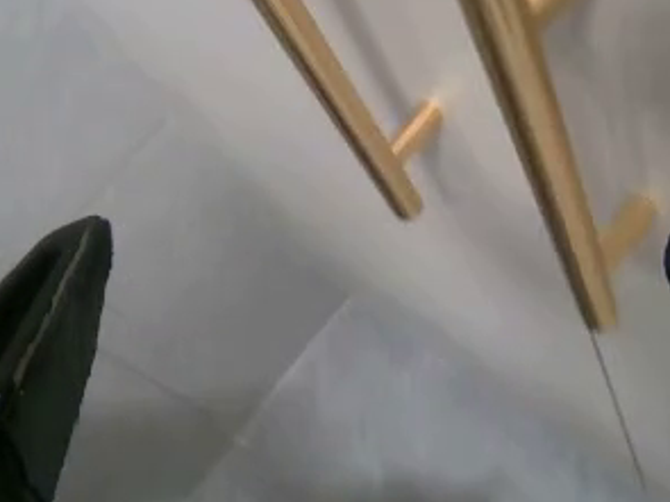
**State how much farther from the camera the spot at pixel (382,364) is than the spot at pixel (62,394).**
75.6 cm.

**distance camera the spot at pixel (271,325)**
84.8 cm.

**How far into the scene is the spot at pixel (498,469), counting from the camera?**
75.3 cm.

